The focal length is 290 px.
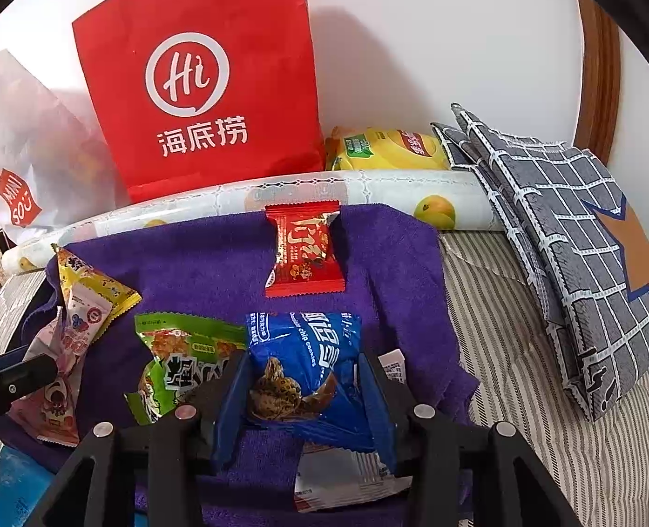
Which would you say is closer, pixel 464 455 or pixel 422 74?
pixel 464 455

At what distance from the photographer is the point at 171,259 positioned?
0.733 feet

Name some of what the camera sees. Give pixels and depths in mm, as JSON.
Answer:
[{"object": "yellow chips bag", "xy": [391, 150], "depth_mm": 286}, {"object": "blue cookie packet", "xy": [307, 347], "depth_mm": 109}, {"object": "red paper bag", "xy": [200, 77], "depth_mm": 193}, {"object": "rolled fruit-print sheet", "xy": [401, 189], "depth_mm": 230}, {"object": "red packet", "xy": [305, 254], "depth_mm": 196}, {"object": "green packet", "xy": [182, 357], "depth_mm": 111}]

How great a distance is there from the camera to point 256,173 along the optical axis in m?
0.260

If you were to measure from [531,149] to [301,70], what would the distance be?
0.911ft

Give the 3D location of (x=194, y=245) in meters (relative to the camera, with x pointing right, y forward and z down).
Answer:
(-0.109, 0.223, -0.017)

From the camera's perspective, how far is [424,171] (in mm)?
245

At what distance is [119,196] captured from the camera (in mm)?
288

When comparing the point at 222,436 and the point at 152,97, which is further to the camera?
the point at 152,97

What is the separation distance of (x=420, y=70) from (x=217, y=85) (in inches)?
10.11

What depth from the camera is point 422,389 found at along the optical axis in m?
0.117

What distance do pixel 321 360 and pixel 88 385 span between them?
0.576ft

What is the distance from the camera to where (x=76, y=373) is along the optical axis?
133 mm

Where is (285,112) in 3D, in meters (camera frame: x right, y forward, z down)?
(-0.031, 0.222, -0.131)

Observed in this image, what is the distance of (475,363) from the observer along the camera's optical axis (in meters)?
0.158

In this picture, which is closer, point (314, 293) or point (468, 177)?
point (314, 293)

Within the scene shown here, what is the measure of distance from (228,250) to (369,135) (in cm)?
20.4

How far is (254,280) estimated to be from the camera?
20.7cm
